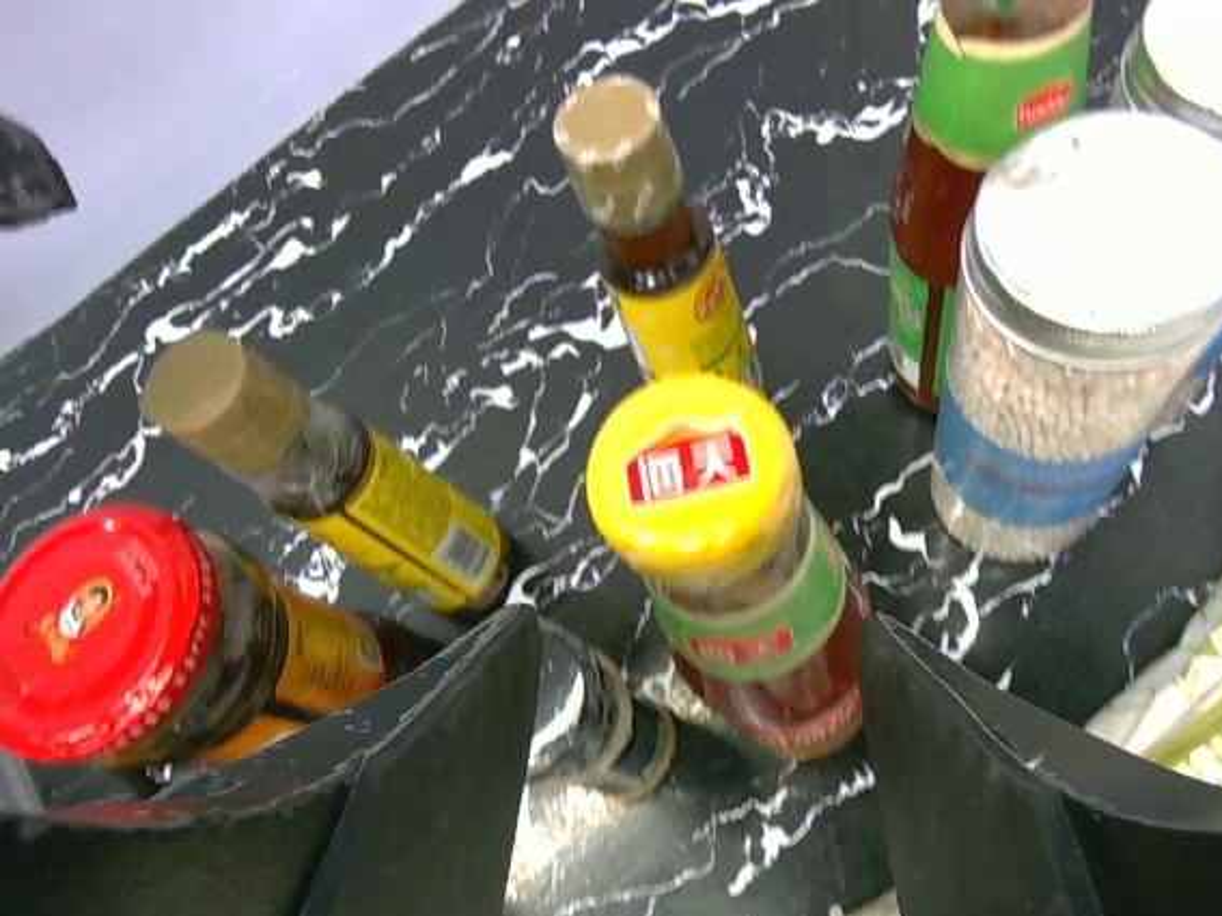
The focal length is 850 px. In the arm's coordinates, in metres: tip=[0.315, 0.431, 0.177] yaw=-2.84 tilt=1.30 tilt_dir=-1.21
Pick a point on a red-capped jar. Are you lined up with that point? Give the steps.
Red-capped jar: at (156, 647)
Where the gripper would land, going straight down: (691, 640)
Error right in the image ≈ -0.136 m
Error up in the image ≈ 0.012 m
Image right, in the arm's axes = (cos(yaw), sin(yaw)) = (cos(-2.84), sin(-2.84)) = (-0.955, -0.297)
Image up, in the arm's axes = (-sin(yaw), cos(yaw)) = (0.297, -0.955)
Move = error right × image right + error up × image up = -0.136 × (-0.955, -0.297) + 0.012 × (0.297, -0.955) = (0.133, 0.029) m
Target = tip + move = (0.315, 0.431) + (0.133, 0.029) = (0.448, 0.460) m
Length of the move = √(0.133² + 0.029²) = 0.136 m
Lined up (within 0.02 m)? 0.136 ≥ 0.02, so no
